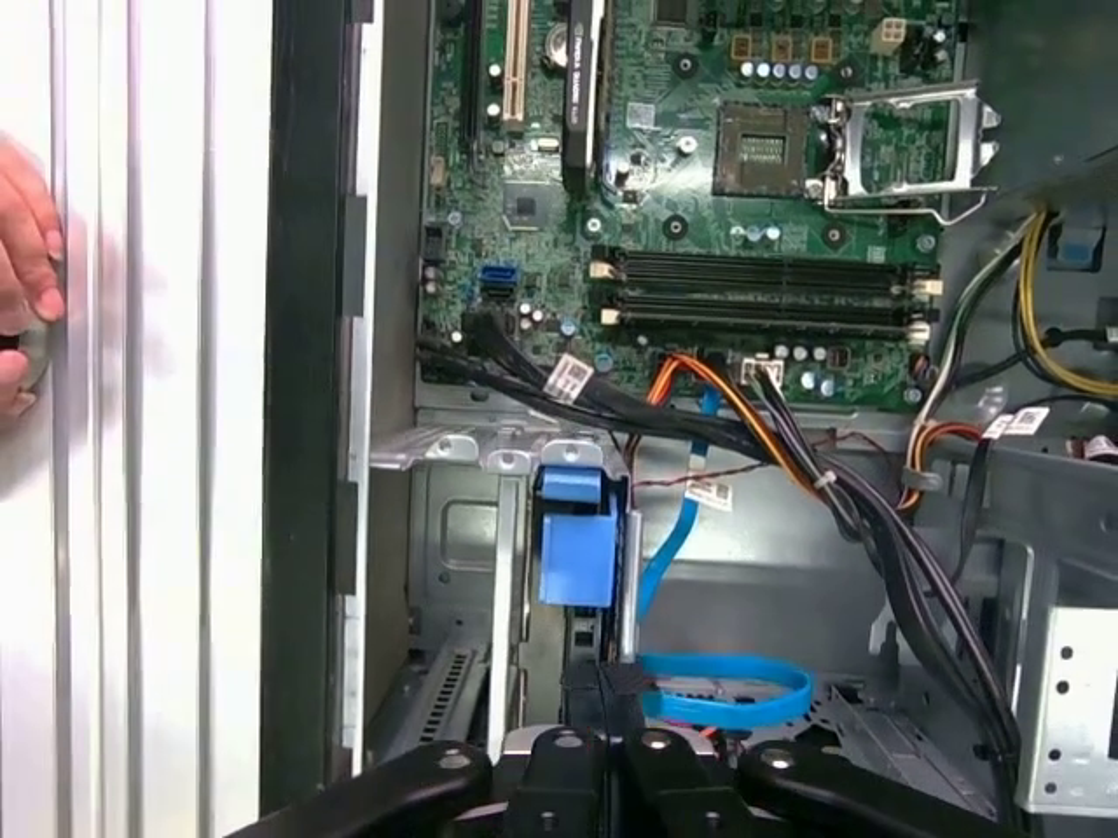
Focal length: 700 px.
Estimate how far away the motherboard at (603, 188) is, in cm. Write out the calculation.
True size ≈ 23.5 cm
Edges: (427, 179), (929, 205)
Apparent size = √((929 − 427)² + (205 − 179)²) = 503 px
Depth = focal length × true size / apparent size = 700 × 23.5 / 503 = 32.7 cm
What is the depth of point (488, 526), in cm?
35.8
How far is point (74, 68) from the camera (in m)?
0.352
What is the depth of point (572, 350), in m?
0.335
